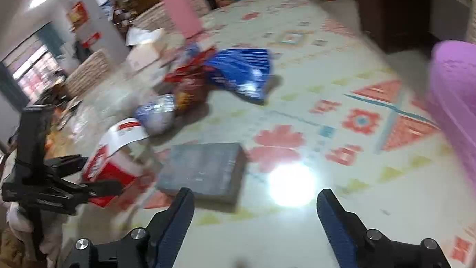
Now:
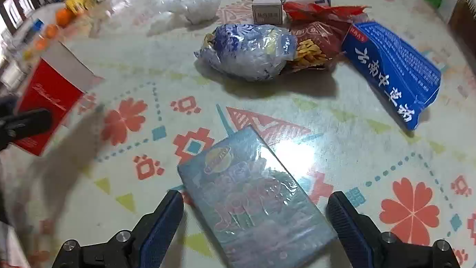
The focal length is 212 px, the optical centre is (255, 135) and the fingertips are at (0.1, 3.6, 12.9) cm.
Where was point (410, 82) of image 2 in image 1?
[251, 73]
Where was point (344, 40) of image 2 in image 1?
[207, 76]
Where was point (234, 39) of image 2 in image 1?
[144, 115]
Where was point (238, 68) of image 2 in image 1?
[152, 130]
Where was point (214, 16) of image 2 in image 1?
[138, 105]
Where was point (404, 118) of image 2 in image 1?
[252, 97]
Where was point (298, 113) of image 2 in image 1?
[191, 134]
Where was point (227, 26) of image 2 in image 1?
[138, 109]
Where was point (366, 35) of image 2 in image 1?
[213, 66]
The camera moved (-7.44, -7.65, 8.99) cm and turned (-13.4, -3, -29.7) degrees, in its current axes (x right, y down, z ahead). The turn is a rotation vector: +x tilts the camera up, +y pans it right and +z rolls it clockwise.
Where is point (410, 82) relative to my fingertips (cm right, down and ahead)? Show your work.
Match in image 1: (251, 73)
Lens distortion: too large to triangulate
Estimated depth: about 14.4 cm
Right of the camera: about 13.6 cm
Down from the camera: about -4.6 cm
Offset = (right, down, depth) - fingertips = (13.6, -4.6, 14.4) - (0.1, 3.6, 12.9) = (13.5, -8.2, 1.5) cm
Would the fingertips close on that exact spot? no
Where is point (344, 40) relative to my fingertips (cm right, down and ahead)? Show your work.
Match in image 1: (207, 76)
Lens distortion: too large to triangulate
Estimated depth: about 17.6 cm
Right of the camera: about 8.6 cm
Down from the camera: about -9.1 cm
Offset = (right, down, depth) - fingertips = (8.6, -9.1, 17.6) - (0.1, 3.6, 12.9) = (8.5, -12.7, 4.7) cm
Would the fingertips close on that exact spot? no
